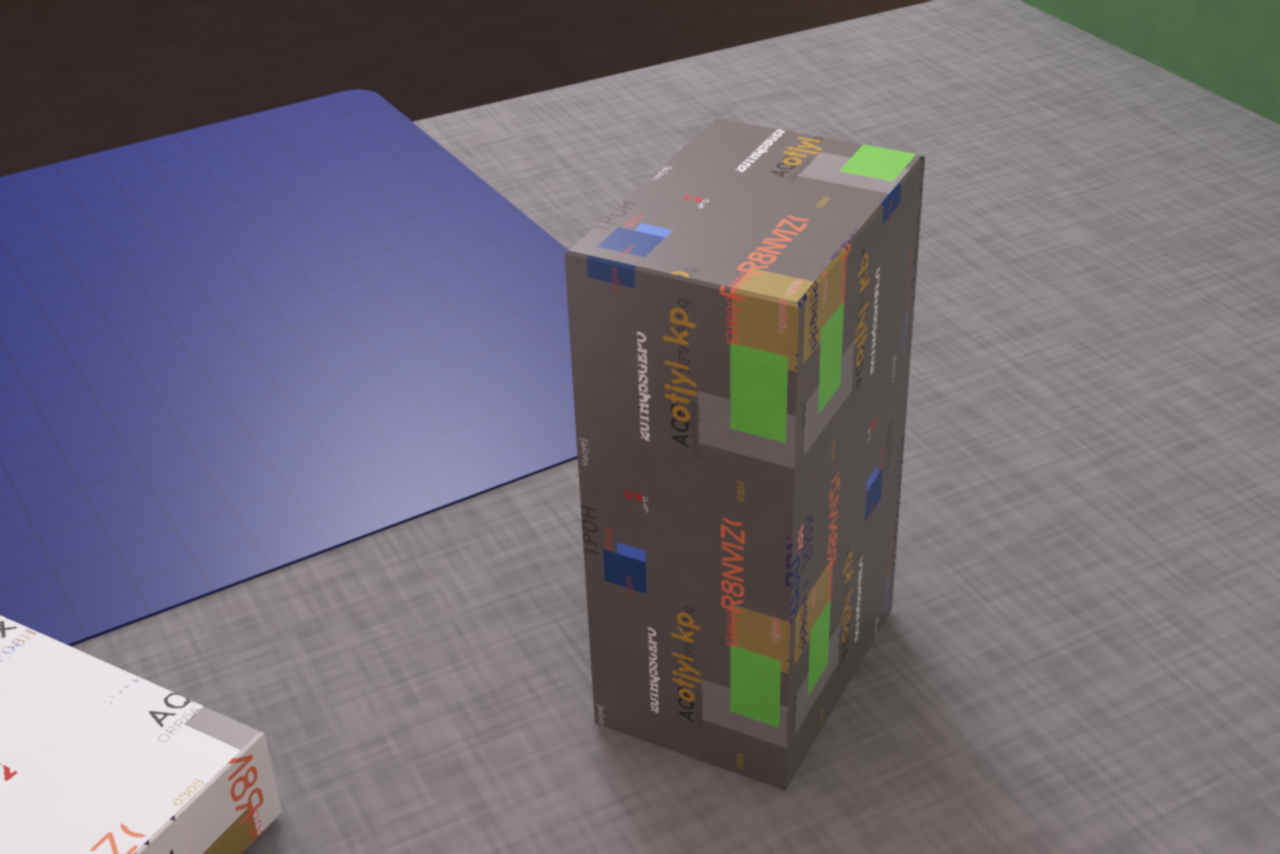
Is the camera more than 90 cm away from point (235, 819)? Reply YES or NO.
NO.
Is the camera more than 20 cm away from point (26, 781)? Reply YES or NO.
YES.
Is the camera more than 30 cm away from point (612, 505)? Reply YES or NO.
YES.
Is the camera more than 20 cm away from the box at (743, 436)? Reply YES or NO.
YES.
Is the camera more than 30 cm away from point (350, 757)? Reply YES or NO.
YES.
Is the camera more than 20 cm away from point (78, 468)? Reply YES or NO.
YES.
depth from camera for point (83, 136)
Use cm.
231.8 cm.
